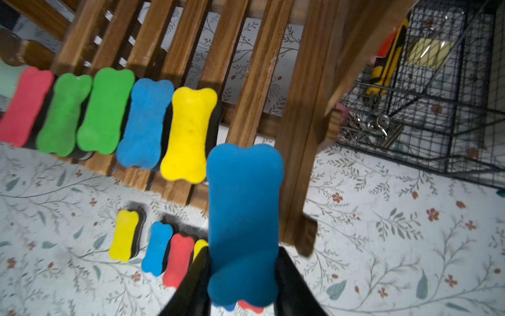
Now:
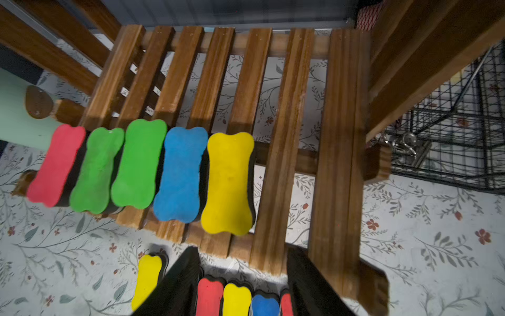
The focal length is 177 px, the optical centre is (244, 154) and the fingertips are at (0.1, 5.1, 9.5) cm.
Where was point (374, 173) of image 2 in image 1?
[323, 136]
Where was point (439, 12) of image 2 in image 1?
out of view
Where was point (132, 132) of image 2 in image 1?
[100, 80]
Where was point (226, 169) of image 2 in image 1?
[187, 122]
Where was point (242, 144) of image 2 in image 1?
[205, 100]
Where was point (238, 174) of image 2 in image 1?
[199, 127]
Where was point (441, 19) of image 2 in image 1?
out of view
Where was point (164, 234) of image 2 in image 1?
[130, 181]
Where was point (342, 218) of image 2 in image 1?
[292, 177]
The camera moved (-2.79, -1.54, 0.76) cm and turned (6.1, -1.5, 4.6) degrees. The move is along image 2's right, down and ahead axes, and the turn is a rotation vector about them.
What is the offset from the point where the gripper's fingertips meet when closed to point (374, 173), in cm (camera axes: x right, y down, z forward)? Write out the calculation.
Match in image 1: (323, 136)
Lens distortion: small
Without the rotation = (323, 136) rotated by (-6.1, 1.5, -4.6) degrees = (327, 148)
Disparity in x = 327 - 374 = -47 px
Pixels from centre = 327 - 244 = 83 px
Depth = (focal length * move right - pixels from centre * move ahead) / disparity = (177 * (-2.79) - 83 * 0.76) / (-47) = (-493.83 - 63.08) / (-47) = -556.91 / (-47) = 11.8 cm
Right of the camera = (x - centre x) * depth / focal length = (374 - 244) * 11.8 / 177 = 8.7 cm
Down from the camera = (y - centre y) * depth / focal length = (173 - 154) * 11.8 / 177 = 1.3 cm
Offset = (right, down, depth) - fingertips = (8.7, 1.3, 11.8) - (0.1, 5.1, 9.5) = (8.6, -3.8, 2.3) cm
Would the fingertips close on that exact spot? no
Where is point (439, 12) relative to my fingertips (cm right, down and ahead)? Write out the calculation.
Match in image 1: out of view, so can't triangulate
Depth ~ 8.7 cm
Right of the camera ~ 9.6 cm
Down from the camera ~ -6.5 cm
Offset = (right, down, depth) - fingertips = (9.6, -6.5, 8.7) - (0.1, 5.1, 9.5) = (9.5, -11.6, -0.8) cm
Would the fingertips close on that exact spot? no
